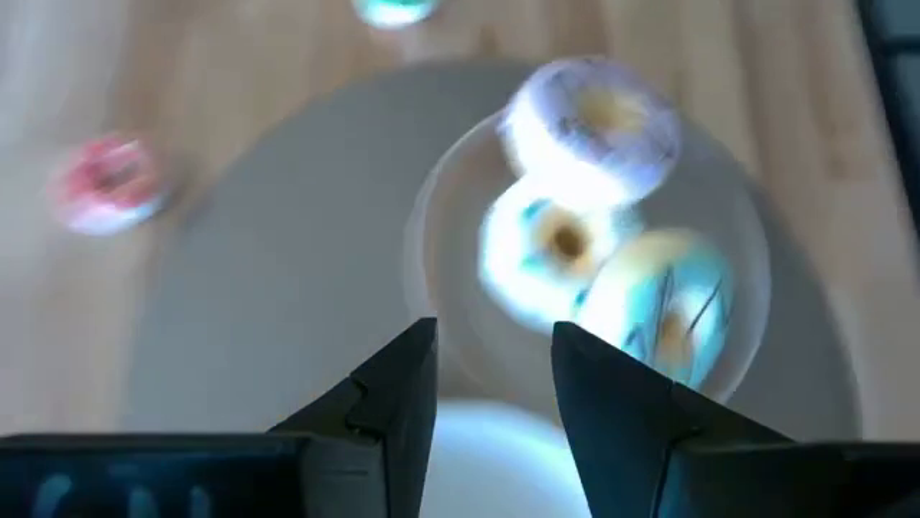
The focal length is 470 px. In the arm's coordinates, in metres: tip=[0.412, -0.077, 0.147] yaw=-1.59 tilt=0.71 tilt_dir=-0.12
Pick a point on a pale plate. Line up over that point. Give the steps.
Pale plate: pixel (493, 350)
Spot straight below the gripper: (463, 393)
Gap right in the image ≈ 0.017 m
Gap up in the image ≈ 0.022 m
Image right, in the arm's axes = (cos(yaw), sin(yaw)) = (cos(-1.59), sin(-1.59)) = (-0.019, -1.000)
Image up, in the arm's axes = (-sin(yaw), cos(yaw)) = (1.000, -0.019)
Move = gap right · image right + gap up · image up = 0.017 · (-0.019, -1.000) + 0.022 · (1.000, -0.019) = (0.022, -0.017) m
New position = tip + move = (0.412, -0.077) + (0.022, -0.017) = (0.434, -0.094) m
Length of the move = √(0.022² + (-0.017)²) = 0.028 m
Lined up before the move (within 0.02 m)? 0.028 ≥ 0.02, so no
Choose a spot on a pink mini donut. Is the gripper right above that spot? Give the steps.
Pink mini donut: pixel (109, 193)
Spot straight below the gripper: (463, 393)
Gap right in the image ≈ -0.186 m
Gap up in the image ≈ 0.098 m
Image right, in the arm's axes = (cos(yaw), sin(yaw)) = (cos(-1.59), sin(-1.59)) = (-0.019, -1.000)
Image up, in the arm's axes = (-sin(yaw), cos(yaw)) = (1.000, -0.019)
Move = gap right · image right + gap up · image up = -0.186 · (-0.019, -1.000) + 0.098 · (1.000, -0.019) = (0.102, 0.184) m
New position = tip + move = (0.412, -0.077) + (0.102, 0.184) = (0.514, 0.107) m
Length of the move = √(0.102² + 0.184²) = 0.210 m
Lined up (within 0.02 m)? 0.210 ≥ 0.02, so no
